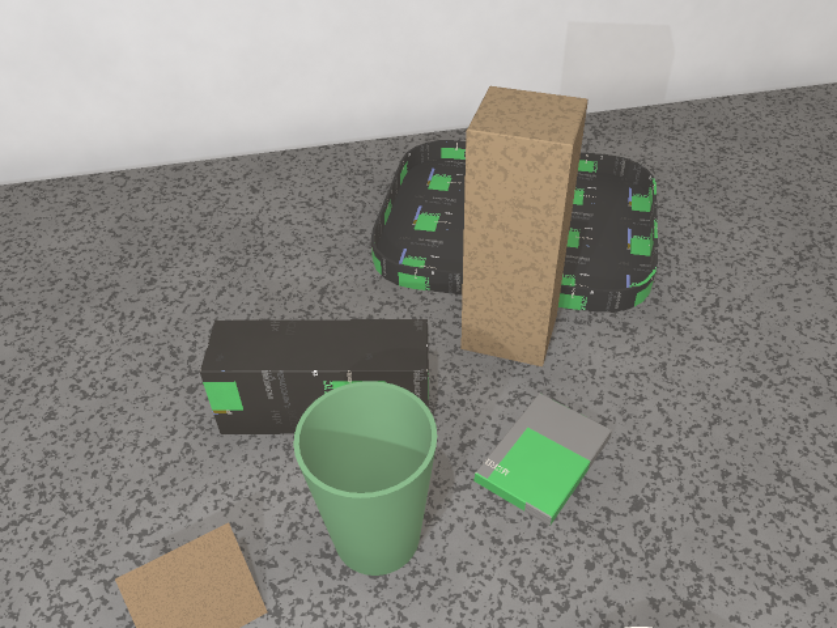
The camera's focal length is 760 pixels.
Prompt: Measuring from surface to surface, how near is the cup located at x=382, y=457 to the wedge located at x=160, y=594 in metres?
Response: 0.052 m

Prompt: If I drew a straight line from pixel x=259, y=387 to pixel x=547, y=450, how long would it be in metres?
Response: 0.205 m

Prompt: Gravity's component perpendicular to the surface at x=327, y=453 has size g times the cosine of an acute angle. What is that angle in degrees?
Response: 83°

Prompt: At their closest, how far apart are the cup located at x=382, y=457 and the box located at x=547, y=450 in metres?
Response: 0.048 m

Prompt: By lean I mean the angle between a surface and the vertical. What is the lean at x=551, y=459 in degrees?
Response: 90°

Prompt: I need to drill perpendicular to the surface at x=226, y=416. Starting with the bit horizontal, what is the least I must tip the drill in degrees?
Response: 0°

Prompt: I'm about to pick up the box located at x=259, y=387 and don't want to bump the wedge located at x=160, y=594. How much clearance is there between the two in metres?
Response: 0.097 m

